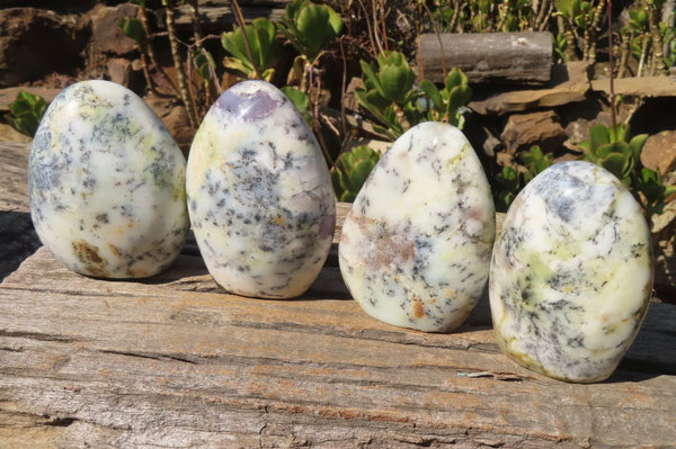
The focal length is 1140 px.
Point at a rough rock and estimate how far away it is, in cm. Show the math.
Pixel: (543, 97)
Edges: (474, 110), (588, 78)
Span in pixels = sqrt((588 - 474)**2 + (110 - 78)**2) = 118 px
Real span ~ 12.2 cm
Depth = focal length * real span / span in pixels = 1140 * 12.2 / 118 = 117.9 cm
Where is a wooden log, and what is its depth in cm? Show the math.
Pixel: (489, 56)
Edges: (420, 54), (551, 59)
Span in pixels = sqrt((551 - 420)**2 + (59 - 54)**2) = 131 px
Real span ~ 13.5 cm
Depth = focal length * real span / span in pixels = 1140 * 13.5 / 131 = 117.5 cm
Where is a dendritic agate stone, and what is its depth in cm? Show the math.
Pixel: (570, 274)
Edges: (561, 377), (581, 163)
Span in pixels = sqrt((581 - 561)**2 + (377 - 163)**2) = 215 px
Real span ~ 13.0 cm
Depth = focal length * real span / span in pixels = 1140 * 13.0 / 215 = 68.9 cm
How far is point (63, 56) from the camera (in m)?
1.369
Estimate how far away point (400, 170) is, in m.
0.730
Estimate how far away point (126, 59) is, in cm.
133.5
